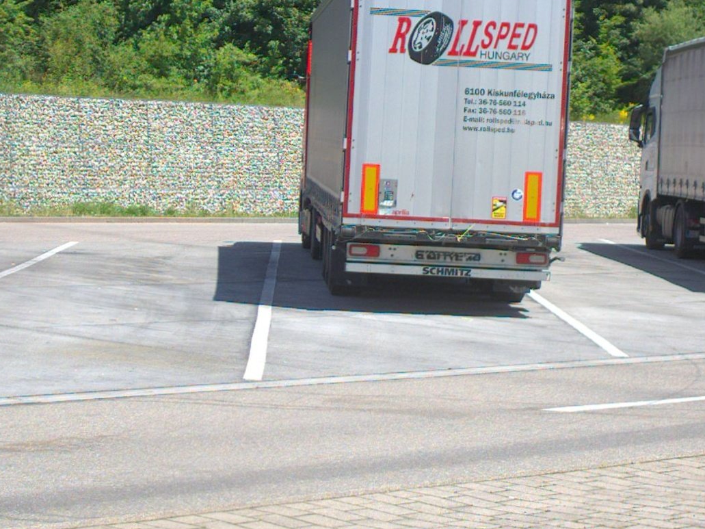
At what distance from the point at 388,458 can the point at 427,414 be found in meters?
2.88

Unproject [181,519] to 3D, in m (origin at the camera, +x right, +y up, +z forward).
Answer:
(-0.70, -1.03, 9.55)

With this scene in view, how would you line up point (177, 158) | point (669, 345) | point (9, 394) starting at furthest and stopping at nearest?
point (177, 158) > point (669, 345) > point (9, 394)

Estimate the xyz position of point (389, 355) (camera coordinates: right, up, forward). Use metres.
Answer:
(0.34, -0.83, 21.76)

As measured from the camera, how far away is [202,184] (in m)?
53.6

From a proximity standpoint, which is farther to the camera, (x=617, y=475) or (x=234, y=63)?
(x=234, y=63)

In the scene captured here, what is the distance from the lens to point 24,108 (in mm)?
50252

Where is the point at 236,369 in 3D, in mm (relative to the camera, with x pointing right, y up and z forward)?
(-974, -878, 19610)

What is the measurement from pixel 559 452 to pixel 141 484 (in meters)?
2.84

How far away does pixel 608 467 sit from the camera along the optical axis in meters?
12.7

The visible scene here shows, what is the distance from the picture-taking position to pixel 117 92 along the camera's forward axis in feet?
174

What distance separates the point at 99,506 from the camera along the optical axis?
1092 cm

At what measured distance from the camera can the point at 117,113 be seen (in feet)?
171

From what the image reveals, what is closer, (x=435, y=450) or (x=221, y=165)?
(x=435, y=450)

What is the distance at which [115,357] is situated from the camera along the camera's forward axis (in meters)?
20.2

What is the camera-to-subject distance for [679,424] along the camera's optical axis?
50.4ft

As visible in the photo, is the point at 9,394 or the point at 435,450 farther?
the point at 9,394

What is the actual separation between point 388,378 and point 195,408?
3.39m

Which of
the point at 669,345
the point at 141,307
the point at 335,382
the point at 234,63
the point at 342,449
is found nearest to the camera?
the point at 342,449

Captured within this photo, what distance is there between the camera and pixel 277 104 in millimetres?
55648

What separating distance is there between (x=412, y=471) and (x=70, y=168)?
128 feet

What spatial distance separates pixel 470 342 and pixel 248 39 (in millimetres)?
36889

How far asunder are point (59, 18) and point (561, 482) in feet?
150
